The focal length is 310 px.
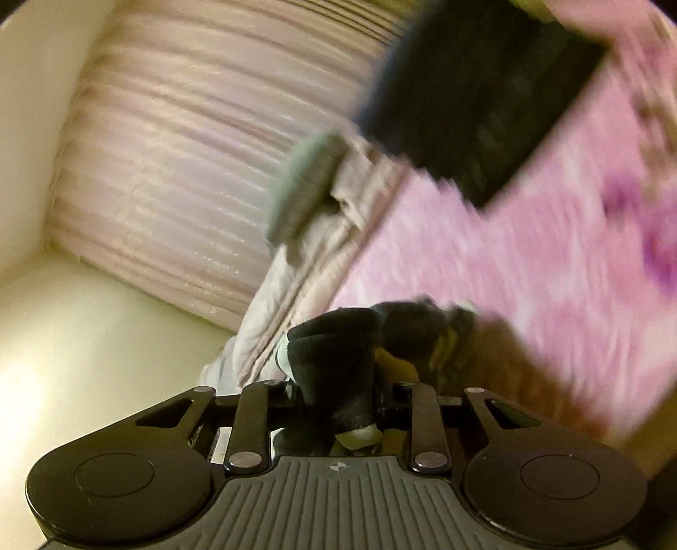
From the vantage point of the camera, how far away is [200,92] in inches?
58.86

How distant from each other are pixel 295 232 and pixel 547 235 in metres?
0.66

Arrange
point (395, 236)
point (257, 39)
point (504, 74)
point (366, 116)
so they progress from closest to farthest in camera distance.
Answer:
point (504, 74), point (366, 116), point (395, 236), point (257, 39)

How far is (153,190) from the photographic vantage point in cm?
179.5

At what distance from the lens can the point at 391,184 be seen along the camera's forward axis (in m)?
0.69

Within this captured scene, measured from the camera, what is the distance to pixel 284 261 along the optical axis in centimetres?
86.9

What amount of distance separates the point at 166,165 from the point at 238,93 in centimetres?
65.0

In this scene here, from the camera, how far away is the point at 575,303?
0.695 feet

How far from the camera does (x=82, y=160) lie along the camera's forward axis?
62.79 inches

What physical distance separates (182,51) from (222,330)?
78.46 inches

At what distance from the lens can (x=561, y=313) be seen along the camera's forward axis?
8.77 inches

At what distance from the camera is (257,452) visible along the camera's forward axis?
0.199ft

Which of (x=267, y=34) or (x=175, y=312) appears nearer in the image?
(x=267, y=34)

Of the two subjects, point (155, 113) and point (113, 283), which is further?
point (113, 283)

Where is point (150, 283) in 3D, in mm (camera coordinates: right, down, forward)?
(-1461, -74, 2164)

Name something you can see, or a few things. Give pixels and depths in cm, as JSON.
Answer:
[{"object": "pale pink pleated curtain", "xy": [177, 168], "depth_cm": 173.3}, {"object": "grey-green cushion", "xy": [303, 181], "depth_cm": 77.8}, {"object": "pink rose-patterned fleecy blanket", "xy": [528, 262], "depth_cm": 28.8}]

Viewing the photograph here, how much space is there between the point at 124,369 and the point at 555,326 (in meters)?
2.16

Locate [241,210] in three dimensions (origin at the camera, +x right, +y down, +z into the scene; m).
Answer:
(-0.612, -0.528, 1.900)
